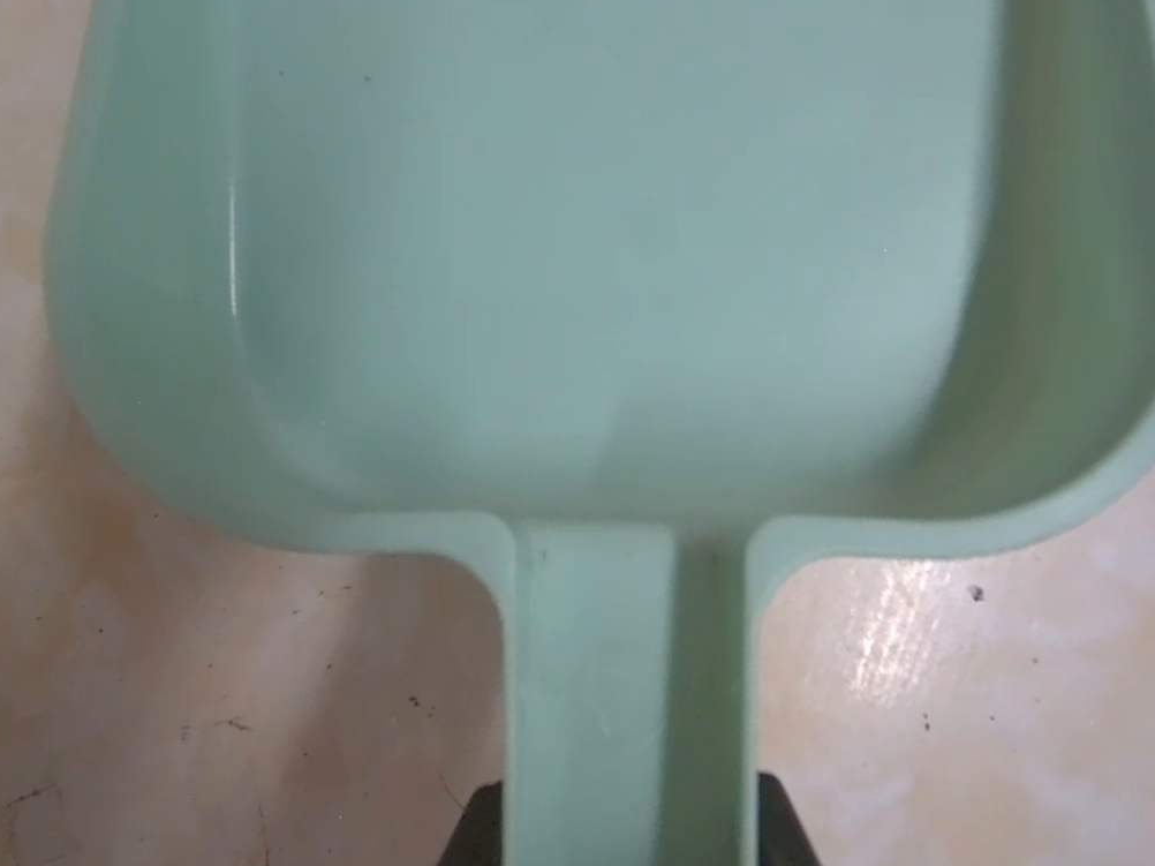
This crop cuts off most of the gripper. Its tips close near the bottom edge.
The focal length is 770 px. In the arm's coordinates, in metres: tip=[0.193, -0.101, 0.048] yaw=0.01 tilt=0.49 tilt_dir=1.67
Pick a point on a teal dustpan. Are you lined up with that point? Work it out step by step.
Teal dustpan: at (636, 238)
Going straight down, the gripper lands at: (603, 841)
Error right in the image ≈ 0.005 m
Error up in the image ≈ 0.076 m
Image right, in the arm's axes = (cos(yaw), sin(yaw)) = (cos(0.01), sin(0.01)) = (1.000, 0.010)
Image up, in the arm's axes = (-sin(yaw), cos(yaw)) = (-0.010, 1.000)
Move = error right × image right + error up × image up = 0.005 × (1.000, 0.010) + 0.076 × (-0.010, 1.000) = (0.004, 0.076) m
Goal = tip + move = (0.193, -0.101) + (0.004, 0.076) = (0.197, -0.025) m
Distance to move = √(0.004² + 0.076²) = 0.076 m
Lined up (within 0.02 m)? 0.076 ≥ 0.02, so no
